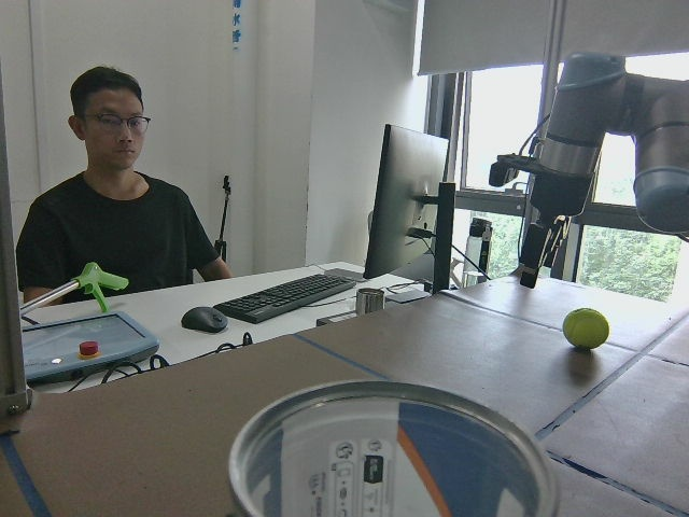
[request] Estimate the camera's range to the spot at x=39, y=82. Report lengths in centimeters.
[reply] Approx. 211.1 centimeters
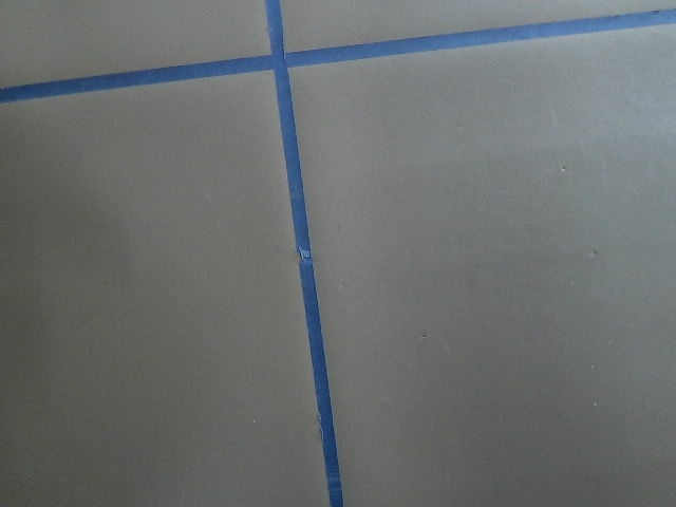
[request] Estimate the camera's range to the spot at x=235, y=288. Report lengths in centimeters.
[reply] Approx. 34.8 centimeters
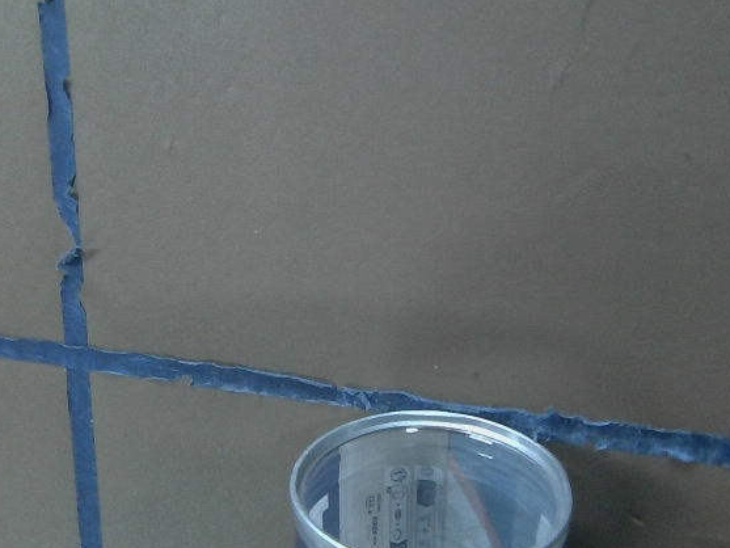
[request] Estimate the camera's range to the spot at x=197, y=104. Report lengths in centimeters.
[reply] Approx. 19.9 centimeters
